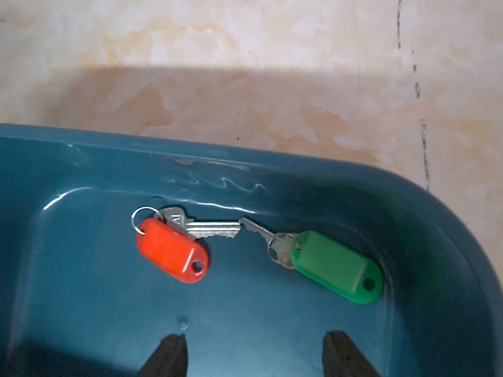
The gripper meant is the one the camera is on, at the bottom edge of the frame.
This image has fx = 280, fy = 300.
Relative to the gripper, is the red-tagged key located at (176, 253) on the left?
yes

Are my finger tips less than 2 inches off from the green-tagged key located at (345, 271)?
no

How far must I push the gripper forward so the fingertips line up with the red-tagged key located at (176, 253)?
around 2.6 inches

